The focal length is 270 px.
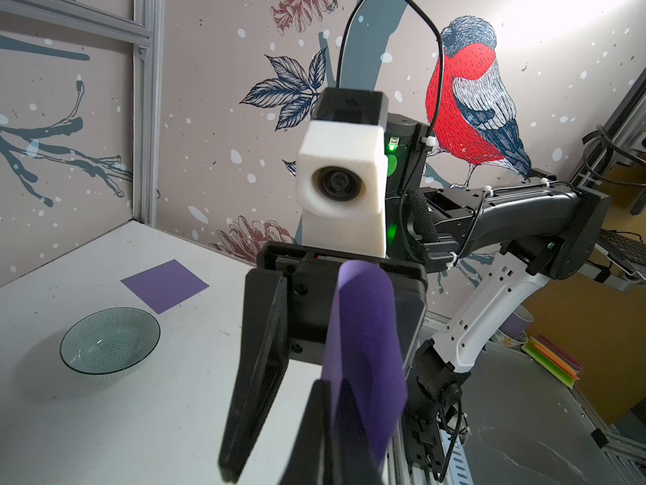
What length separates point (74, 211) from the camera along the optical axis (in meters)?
0.629

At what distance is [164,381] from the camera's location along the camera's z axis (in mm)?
446

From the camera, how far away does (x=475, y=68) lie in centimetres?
55.4

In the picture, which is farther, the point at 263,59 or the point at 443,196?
the point at 263,59

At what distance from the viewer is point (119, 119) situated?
26.33 inches

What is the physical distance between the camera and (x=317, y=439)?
0.070 meters

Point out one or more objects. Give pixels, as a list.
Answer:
- clear bowl (111, 340)

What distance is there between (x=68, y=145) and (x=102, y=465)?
1.823 ft

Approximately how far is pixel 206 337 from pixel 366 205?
1.667 ft

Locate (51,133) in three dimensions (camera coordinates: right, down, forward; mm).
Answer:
(-515, -195, 540)

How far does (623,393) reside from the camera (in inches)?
35.73

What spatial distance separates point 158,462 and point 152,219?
620 millimetres

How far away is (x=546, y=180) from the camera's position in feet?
1.089

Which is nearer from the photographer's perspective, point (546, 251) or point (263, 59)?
point (546, 251)

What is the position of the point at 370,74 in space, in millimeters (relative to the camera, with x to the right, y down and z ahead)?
(105, -345, 587)

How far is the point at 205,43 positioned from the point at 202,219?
408 mm

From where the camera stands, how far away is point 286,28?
1.880 feet

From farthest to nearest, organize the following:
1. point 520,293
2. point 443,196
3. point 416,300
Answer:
point 520,293, point 443,196, point 416,300
